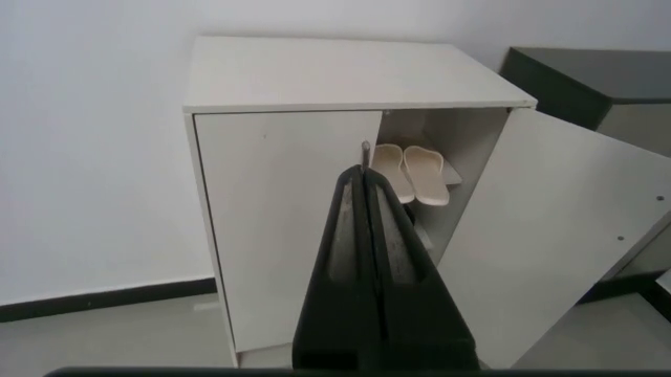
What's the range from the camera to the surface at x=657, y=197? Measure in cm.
roughly 53 centimeters
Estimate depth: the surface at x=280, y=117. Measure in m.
roughly 0.49 meters
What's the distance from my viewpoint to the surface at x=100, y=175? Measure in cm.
roughly 82 centimeters
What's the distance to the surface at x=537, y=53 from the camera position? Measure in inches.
roughly 33 inches
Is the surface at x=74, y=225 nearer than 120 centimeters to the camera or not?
yes
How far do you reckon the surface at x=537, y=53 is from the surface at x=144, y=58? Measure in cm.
roughly 90 centimeters
